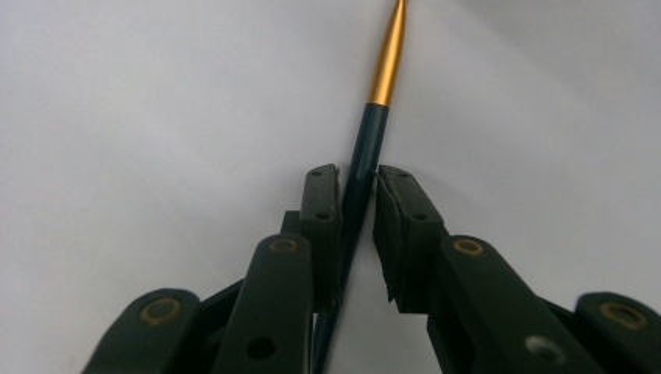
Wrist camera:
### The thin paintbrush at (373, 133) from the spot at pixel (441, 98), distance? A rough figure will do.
27 mm

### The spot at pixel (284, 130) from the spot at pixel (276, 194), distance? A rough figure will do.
21 mm

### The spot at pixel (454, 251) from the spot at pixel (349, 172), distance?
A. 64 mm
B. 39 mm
B

